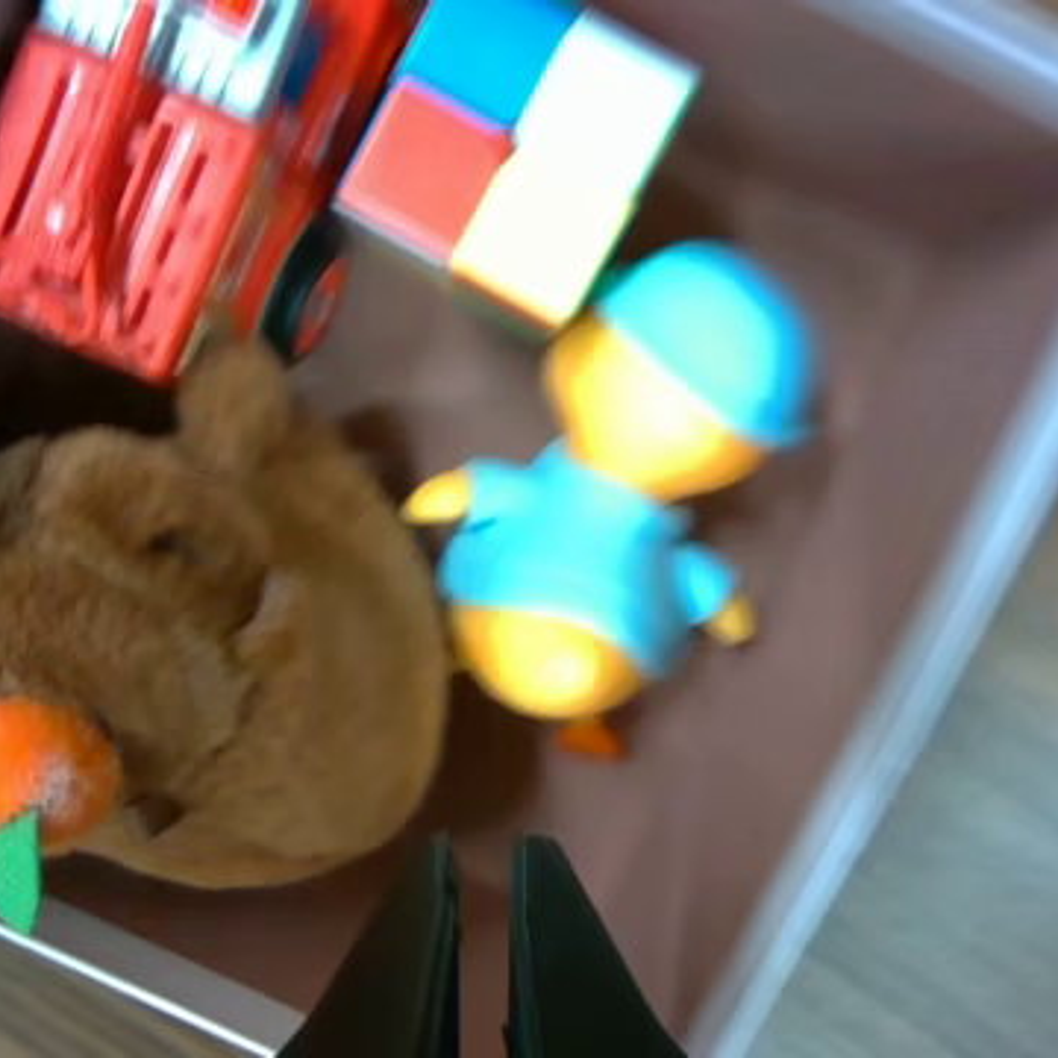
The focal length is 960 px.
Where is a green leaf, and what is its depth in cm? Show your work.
Pixel: (13, 841)
Opposite edges: (10, 821), (10, 924)
Size in pixels = 924 − 821 = 103 px
Actual size ≈ 1.2 cm
Depth = focal length × actual size / size in pixels = 960 × 1.2 / 103 = 11.2 cm
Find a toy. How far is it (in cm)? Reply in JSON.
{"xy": [157, 645], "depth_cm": 13.4}
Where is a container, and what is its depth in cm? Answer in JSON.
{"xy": [947, 160], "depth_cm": 18.7}
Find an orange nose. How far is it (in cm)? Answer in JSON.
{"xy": [19, 759], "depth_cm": 11.8}
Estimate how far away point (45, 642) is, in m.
0.129
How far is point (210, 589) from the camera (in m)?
0.142
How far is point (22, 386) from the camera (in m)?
0.228
